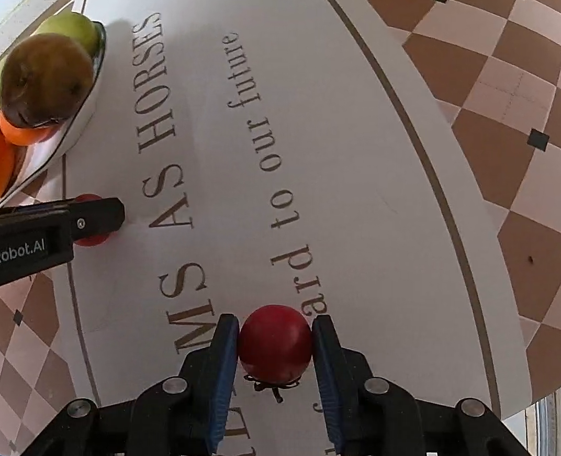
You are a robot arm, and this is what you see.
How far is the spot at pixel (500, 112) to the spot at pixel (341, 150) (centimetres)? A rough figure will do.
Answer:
Approximately 10 cm
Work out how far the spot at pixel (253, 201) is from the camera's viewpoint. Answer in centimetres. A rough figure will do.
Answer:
Approximately 17 cm
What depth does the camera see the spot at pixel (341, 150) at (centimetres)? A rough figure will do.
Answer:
Approximately 16 cm
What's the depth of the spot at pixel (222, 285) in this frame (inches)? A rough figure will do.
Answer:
Approximately 6 in
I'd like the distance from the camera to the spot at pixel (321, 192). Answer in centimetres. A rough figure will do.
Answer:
Approximately 16 cm
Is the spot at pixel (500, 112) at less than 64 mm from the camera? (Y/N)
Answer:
N
